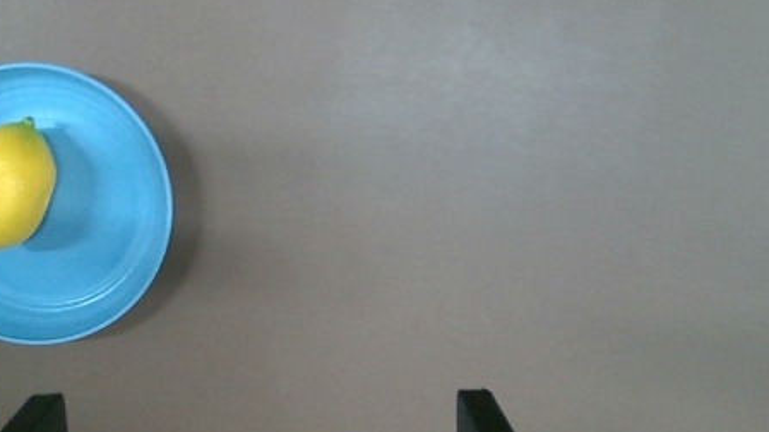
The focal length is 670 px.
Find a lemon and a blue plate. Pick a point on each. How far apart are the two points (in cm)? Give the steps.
Lemon: pixel (4, 177), depth ~ 42.2 cm
Blue plate: pixel (60, 285), depth ~ 47.6 cm
Difference across the image ~ 8.1 cm
Depth difference = 47.6 - 42.2 = 5.4 cm
Straight-line distance = sqrt(difference across the image**2 + depth difference**2) = sqrt(8.1**2 + 5.4**2) = 9.7 cm
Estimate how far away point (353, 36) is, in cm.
46.8
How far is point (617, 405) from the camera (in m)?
0.480
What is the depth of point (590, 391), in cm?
48.0
